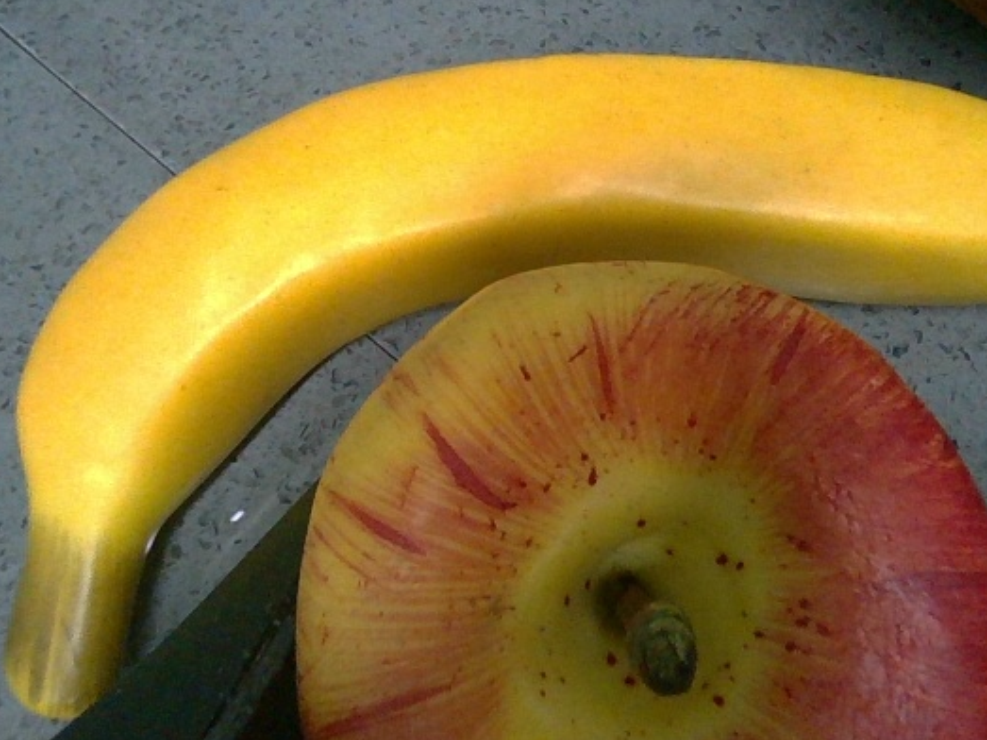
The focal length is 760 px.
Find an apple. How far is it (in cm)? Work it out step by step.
Location: (665, 501)
Opposite edges: (314, 504), (986, 504)
Size in pixels = 986 - 314 = 672 px
True size ≈ 5.7 cm
Depth = focal length × true size / size in pixels = 760 × 5.7 / 672 = 6.4 cm
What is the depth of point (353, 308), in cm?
12.3
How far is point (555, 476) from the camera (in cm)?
6.3
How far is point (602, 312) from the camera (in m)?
0.067
